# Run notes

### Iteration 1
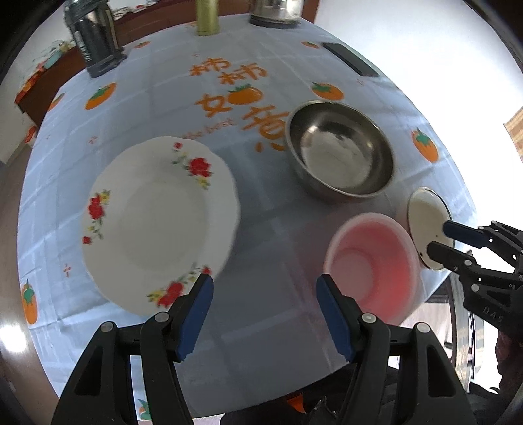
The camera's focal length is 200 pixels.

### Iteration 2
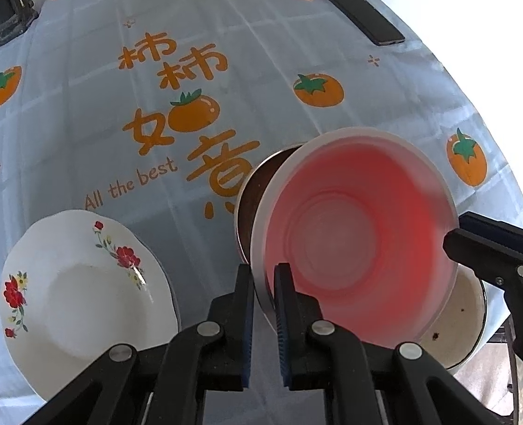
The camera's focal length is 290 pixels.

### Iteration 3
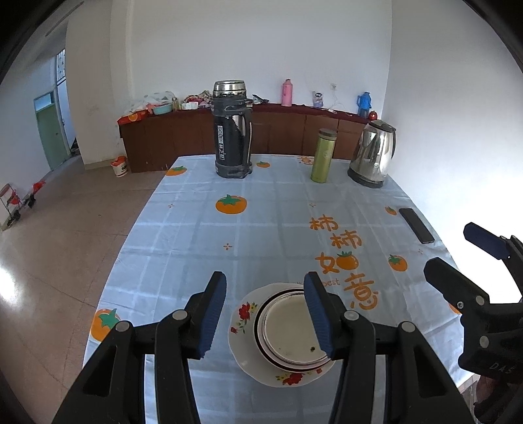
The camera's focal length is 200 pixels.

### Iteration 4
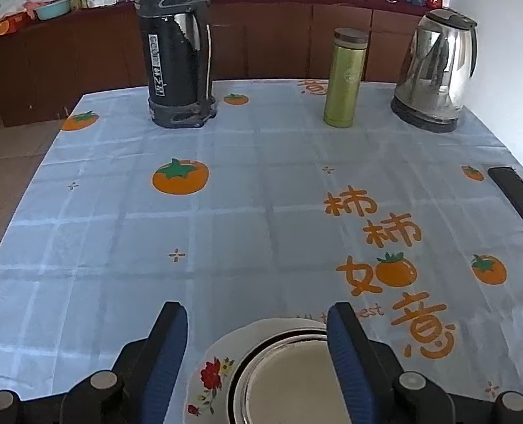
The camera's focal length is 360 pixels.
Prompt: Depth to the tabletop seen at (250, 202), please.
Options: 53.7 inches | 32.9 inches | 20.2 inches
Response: 20.2 inches

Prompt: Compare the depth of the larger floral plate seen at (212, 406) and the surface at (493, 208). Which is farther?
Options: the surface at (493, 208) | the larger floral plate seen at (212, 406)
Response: the surface at (493, 208)

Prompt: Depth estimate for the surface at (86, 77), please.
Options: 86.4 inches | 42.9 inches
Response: 86.4 inches

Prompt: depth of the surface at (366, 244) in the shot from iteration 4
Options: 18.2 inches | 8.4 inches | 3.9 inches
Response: 18.2 inches

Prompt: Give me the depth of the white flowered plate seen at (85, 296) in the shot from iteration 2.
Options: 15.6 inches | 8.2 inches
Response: 8.2 inches

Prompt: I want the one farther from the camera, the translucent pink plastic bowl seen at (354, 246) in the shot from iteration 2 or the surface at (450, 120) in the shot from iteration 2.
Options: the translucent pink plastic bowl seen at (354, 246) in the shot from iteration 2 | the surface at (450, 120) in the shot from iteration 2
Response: the surface at (450, 120) in the shot from iteration 2

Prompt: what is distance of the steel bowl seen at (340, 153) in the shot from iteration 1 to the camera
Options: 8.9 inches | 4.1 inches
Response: 8.9 inches

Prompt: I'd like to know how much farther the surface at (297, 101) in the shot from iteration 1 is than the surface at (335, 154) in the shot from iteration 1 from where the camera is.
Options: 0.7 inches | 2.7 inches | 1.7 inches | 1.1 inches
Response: 1.7 inches

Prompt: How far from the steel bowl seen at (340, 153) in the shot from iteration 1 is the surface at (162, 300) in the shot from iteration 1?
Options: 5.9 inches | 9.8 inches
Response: 9.8 inches

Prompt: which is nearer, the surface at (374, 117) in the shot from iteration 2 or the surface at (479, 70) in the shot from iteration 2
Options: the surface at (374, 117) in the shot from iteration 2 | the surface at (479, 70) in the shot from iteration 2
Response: the surface at (374, 117) in the shot from iteration 2

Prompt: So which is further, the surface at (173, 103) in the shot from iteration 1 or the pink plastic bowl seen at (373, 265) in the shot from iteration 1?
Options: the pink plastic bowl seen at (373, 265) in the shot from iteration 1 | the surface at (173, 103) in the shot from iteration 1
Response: the surface at (173, 103) in the shot from iteration 1

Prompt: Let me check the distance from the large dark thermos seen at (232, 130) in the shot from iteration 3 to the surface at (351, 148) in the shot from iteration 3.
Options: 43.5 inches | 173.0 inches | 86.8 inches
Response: 86.8 inches

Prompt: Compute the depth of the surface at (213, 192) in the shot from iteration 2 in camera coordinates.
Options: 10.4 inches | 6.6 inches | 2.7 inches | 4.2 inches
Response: 10.4 inches

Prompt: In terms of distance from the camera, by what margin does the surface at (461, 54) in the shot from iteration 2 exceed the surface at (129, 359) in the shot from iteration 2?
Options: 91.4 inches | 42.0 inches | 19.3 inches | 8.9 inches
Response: 42.0 inches

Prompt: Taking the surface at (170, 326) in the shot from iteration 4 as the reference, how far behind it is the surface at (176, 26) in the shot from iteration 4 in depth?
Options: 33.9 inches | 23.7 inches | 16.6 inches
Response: 16.6 inches

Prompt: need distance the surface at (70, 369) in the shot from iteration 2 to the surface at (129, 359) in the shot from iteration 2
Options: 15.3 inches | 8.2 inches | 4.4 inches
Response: 8.2 inches

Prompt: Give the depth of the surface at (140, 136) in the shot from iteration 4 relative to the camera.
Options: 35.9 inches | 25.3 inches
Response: 25.3 inches

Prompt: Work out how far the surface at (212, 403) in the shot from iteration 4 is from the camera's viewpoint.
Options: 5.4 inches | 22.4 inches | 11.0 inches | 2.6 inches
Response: 11.0 inches

